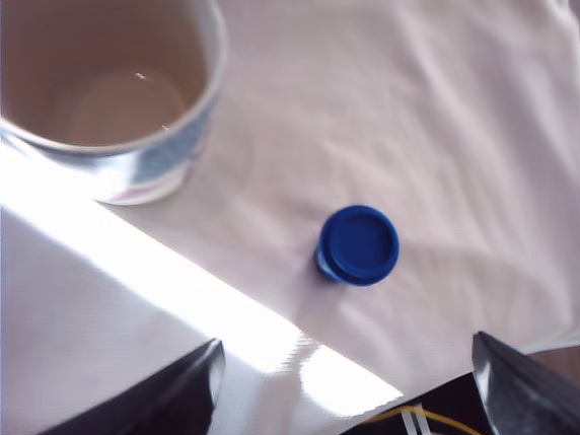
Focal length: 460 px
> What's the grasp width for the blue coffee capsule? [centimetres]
3.4 cm.
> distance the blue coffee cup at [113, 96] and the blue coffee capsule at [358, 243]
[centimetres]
12.7 cm.
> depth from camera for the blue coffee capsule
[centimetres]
19.1 cm.
